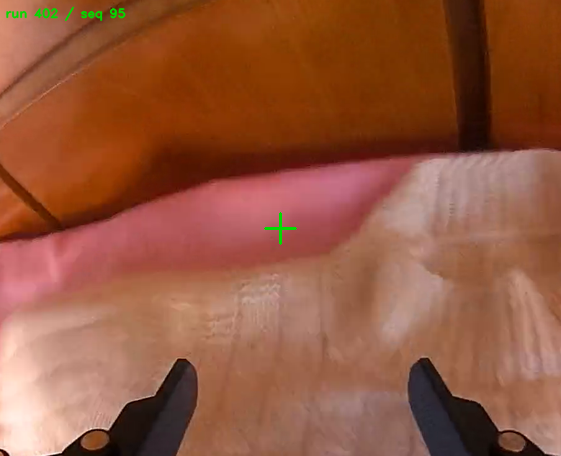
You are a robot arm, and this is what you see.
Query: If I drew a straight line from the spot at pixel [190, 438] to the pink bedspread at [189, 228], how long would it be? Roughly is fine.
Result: Straight line: 12 cm.
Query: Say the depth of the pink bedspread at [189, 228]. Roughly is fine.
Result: The camera is 23 cm from the pink bedspread at [189, 228].
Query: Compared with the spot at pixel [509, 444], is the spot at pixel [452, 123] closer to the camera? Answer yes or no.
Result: no
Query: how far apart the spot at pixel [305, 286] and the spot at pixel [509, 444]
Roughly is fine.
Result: approx 13 cm
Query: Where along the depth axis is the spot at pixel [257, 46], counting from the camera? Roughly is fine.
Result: 16 cm, roughly.
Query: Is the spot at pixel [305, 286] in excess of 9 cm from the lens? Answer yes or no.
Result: yes
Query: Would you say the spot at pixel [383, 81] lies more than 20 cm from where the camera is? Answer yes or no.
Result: no
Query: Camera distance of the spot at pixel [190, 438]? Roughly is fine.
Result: About 15 cm.
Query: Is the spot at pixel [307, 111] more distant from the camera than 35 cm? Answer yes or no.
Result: no
